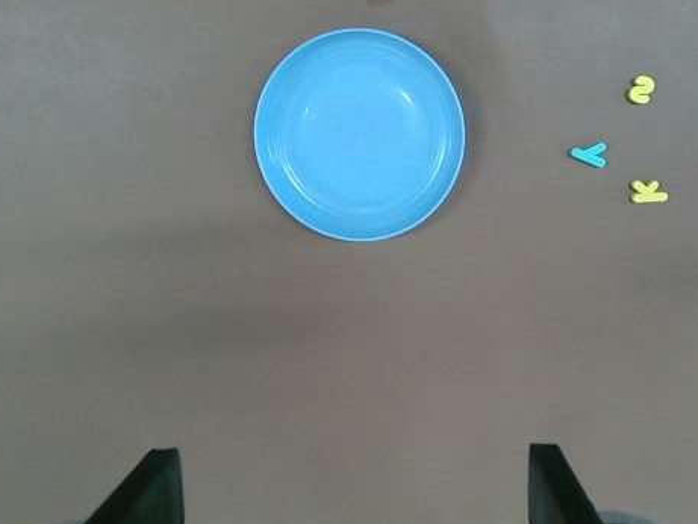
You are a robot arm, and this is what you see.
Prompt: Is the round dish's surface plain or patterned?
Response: The dish's surface is plain, with no printed pattern.

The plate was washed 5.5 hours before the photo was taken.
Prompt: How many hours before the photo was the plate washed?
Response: 5.5 hours

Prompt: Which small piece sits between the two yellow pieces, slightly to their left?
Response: A small blue Y-shaped piece sits between them.

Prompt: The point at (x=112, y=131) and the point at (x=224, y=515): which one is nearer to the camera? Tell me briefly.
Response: Going with the point at (x=112, y=131).

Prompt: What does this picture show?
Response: A blue plate and three small letter-shaped pieces, two yellow and one blue, lie on a grey-brown surface, with two dark gripper fingers at the bottom edge.

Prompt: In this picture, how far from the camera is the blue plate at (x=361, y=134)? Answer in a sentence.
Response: I'd say 22.1 inches.

